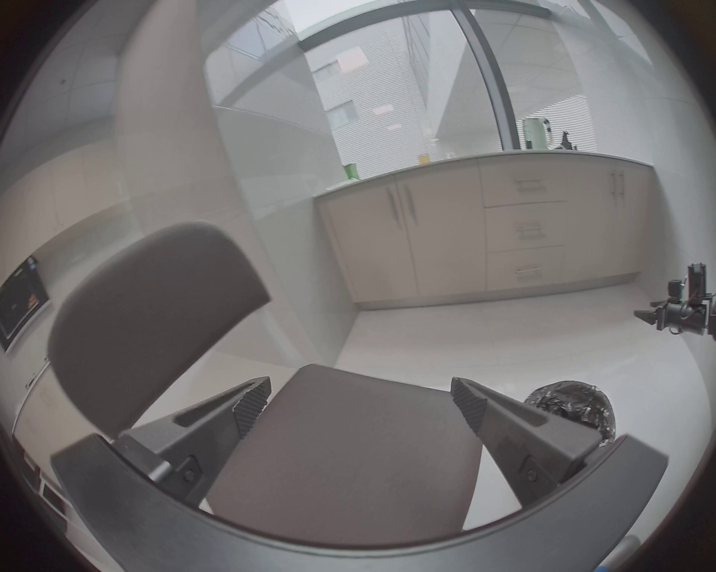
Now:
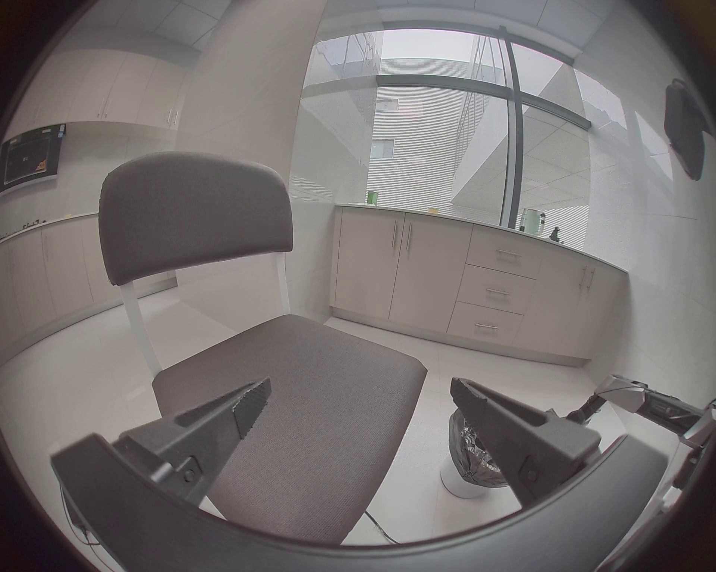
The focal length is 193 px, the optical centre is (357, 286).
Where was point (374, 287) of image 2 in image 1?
[391, 268]
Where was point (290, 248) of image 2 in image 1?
[268, 299]
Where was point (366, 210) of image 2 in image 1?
[349, 189]
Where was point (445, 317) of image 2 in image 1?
[479, 273]
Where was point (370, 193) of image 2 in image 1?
[348, 167]
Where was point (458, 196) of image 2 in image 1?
[441, 129]
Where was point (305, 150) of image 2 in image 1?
[249, 158]
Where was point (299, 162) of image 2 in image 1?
[248, 175]
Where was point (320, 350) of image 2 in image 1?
[346, 420]
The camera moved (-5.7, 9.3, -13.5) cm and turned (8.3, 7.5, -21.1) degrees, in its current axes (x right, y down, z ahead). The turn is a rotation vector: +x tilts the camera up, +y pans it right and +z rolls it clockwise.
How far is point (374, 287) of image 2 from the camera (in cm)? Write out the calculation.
Same point in image 1: (391, 268)
Lens distortion: small
Without the rotation = (391, 268) rotated by (-8.3, -7.5, 21.1) degrees = (365, 304)
Shift in y = 304 - 287 = 17 px
Pixels from centre = 304 - 286 = 18 px
Depth = (focal length * move down - pixels from centre * move ahead) / shift = (193 * 9.3 - 18 * (-13.5)) / 17 = (1794.9 - (-243)) / 17 = 2037.9 / 17 = 119.9 cm
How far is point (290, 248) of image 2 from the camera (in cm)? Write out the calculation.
Same point in image 1: (268, 299)
Lens distortion: small
Without the rotation = (268, 299) rotated by (-8.3, -7.5, 21.1) degrees = (231, 288)
Shift in x = 231 - 290 = -59 px
Pixels from centre = 231 - 357 = -126 px
Depth = (focal length * move right - pixels from centre * move ahead) / shift = (193 * (-5.7) - (-126) * (-13.5)) / (-59) = (-1100.1 - 1701) / (-59) = -2801.1 / (-59) = 47.5 cm
